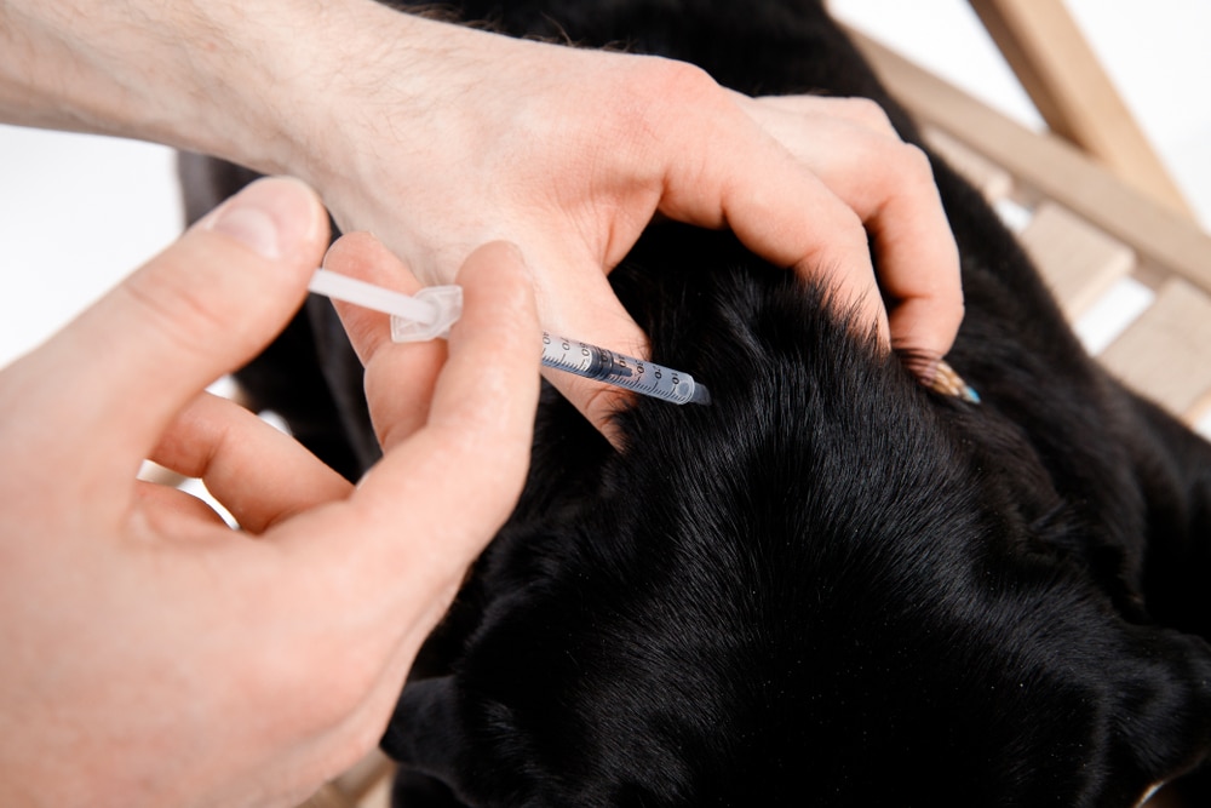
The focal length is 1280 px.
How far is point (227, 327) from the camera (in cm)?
27.2
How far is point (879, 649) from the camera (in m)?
0.347
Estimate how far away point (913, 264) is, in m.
0.434
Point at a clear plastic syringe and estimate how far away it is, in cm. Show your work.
Pixel: (556, 349)
Endpoints: (313, 280), (709, 396)
Span in the image = sqrt((709 - 313)^2 + (396 - 280)^2) = 413 px
True span: about 11.0 cm
Depth = focal length * true span / span in the image = 1280 * 11.0 / 413 = 34.1 cm
